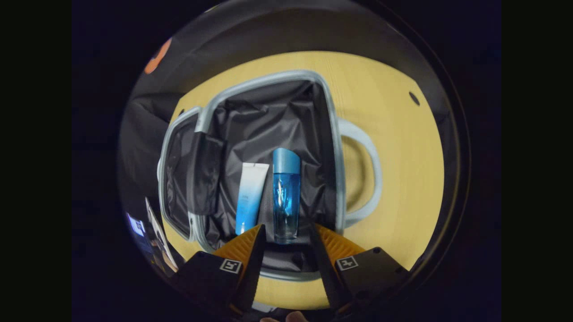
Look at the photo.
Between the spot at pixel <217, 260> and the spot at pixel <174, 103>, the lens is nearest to the spot at pixel <217, 260>.
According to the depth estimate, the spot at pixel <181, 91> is 37.3 cm from the camera.
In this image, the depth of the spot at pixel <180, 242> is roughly 35.2 cm.
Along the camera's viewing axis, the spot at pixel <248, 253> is 9.9 cm out.
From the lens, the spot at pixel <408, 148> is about 21.7 cm away.
